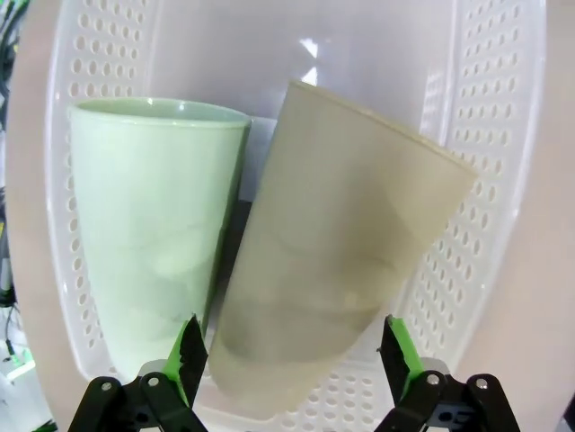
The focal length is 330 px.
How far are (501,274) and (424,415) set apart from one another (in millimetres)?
164

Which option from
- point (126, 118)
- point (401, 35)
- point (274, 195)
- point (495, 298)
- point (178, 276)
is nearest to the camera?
point (126, 118)

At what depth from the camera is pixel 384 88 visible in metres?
0.183

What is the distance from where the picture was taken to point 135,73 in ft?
0.588

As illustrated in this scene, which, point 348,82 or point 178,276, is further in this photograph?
point 348,82

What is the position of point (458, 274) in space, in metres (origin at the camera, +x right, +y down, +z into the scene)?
(0.079, 0.021, 0.136)

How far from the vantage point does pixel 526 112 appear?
0.309 feet

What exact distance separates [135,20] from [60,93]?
0.248 ft

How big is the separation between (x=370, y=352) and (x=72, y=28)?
0.268 m

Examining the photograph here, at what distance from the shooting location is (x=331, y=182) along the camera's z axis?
0.352 ft

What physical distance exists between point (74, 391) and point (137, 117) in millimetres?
347

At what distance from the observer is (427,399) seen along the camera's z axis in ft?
0.263

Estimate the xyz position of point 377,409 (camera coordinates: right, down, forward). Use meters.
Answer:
(0.071, 0.142, 0.224)

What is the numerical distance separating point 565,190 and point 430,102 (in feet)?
0.401

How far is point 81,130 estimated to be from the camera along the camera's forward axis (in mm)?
103

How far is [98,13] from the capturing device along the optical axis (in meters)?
0.123

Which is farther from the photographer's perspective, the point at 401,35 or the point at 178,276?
the point at 401,35

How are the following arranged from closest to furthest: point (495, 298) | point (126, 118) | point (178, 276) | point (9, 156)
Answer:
point (126, 118), point (178, 276), point (495, 298), point (9, 156)

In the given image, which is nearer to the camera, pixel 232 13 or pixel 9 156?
pixel 232 13

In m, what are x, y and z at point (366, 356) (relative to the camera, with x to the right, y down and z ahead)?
(0.057, 0.092, 0.219)

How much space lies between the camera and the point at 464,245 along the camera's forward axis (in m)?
0.135

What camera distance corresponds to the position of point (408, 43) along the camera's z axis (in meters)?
0.175

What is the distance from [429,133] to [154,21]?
198 mm
